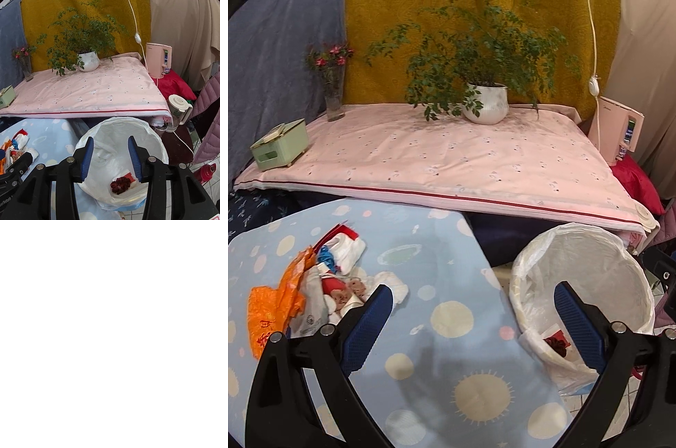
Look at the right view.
Operator: camera to the potted plant @ [487, 103] distance pls
Options: 13 cm | 125 cm | 59 cm | 27 cm
Robot: 59 cm
Operator: Is the point at [466, 224] at a shallower depth than the point at [573, 81]?
Options: No | Yes
Robot: Yes
Operator: Compare the depth of the pale blue spotted cloth @ [436, 248] and the point at [544, 355]; which is closer to the camera?
Options: the pale blue spotted cloth @ [436, 248] | the point at [544, 355]
Robot: the point at [544, 355]
Operator: quick q: the point at [378, 325] under 17 cm from the cam?
Options: No | Yes
Robot: Yes
